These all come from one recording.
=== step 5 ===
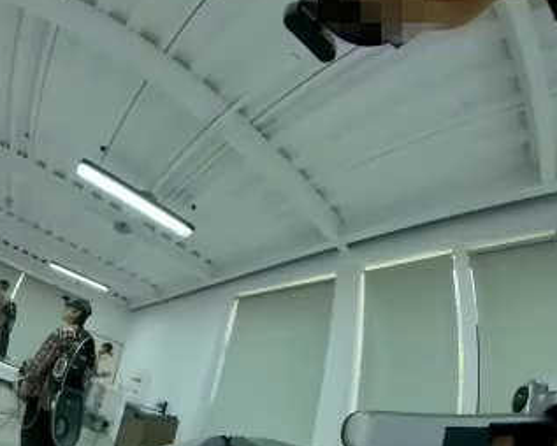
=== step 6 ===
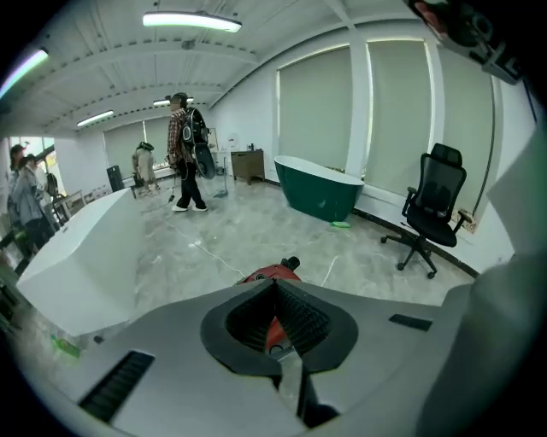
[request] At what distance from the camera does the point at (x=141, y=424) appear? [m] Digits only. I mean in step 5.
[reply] 2.17
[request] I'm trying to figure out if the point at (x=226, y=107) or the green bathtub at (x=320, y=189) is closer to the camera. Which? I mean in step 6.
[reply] green bathtub at (x=320, y=189)
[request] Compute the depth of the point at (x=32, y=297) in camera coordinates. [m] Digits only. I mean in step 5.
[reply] 3.78
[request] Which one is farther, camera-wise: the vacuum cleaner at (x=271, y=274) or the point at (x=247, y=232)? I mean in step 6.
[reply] point at (x=247, y=232)
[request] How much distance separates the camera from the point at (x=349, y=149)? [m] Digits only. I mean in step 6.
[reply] 1.54
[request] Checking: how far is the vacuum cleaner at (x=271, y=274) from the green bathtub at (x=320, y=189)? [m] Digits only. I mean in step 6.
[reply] 1.21
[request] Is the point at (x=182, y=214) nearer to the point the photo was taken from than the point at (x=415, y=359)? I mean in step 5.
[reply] No
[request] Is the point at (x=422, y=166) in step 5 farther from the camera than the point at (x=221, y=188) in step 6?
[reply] No
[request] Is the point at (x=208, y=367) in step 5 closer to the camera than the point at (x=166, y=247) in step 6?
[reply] No
